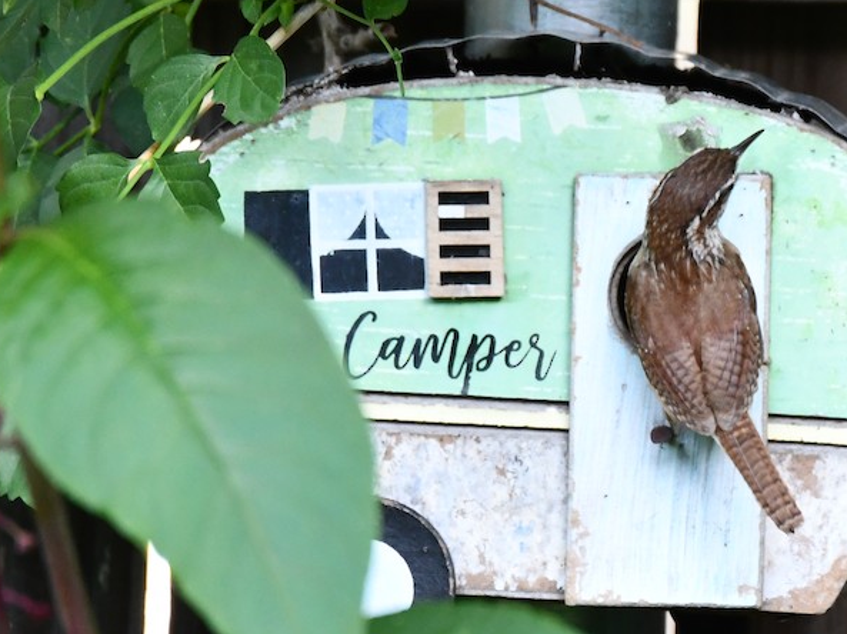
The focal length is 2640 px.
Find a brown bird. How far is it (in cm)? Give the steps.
Position in the image: (702, 320)
Edges: (673, 170), (783, 530)
Apparent size = √((783 - 673)² + (530 - 170)²) = 376 px
Physical size ≈ 12.4 cm
Depth = focal length · physical size / apparent size = 2640 · 12.4 / 376 = 87.1 cm
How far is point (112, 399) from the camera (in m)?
0.498
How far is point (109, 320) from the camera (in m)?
0.507
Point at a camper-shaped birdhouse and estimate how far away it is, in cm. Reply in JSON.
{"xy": [534, 319], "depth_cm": 89.8}
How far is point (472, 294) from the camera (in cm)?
89.4
